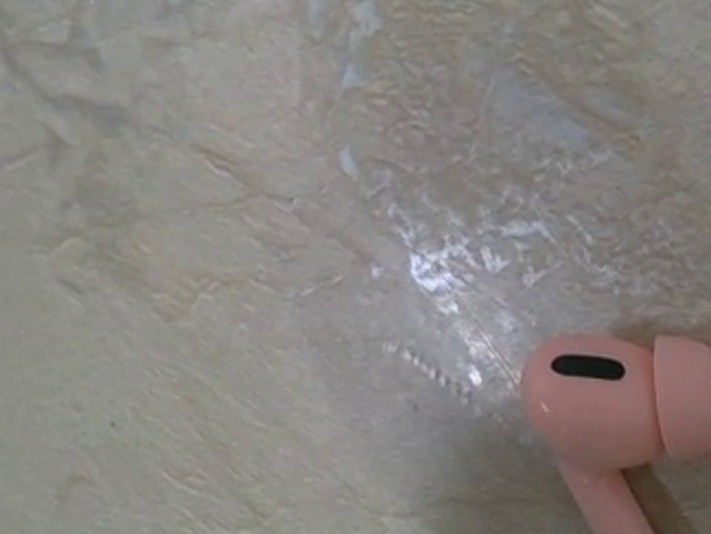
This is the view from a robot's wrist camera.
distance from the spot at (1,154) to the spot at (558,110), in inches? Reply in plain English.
The straight-line distance between the spot at (1,154) and the spot at (558,110) is 5 in.
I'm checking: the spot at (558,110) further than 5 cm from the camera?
Yes
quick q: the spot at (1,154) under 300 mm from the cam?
Yes
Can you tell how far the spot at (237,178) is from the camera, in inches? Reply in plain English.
From the lens, the spot at (237,178) is about 6 in away.
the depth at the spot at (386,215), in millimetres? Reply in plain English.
Relative to the camera, the spot at (386,215) sits at a depth of 122 mm.
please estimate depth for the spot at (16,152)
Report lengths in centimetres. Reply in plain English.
The spot at (16,152) has a depth from the camera of 18 cm.
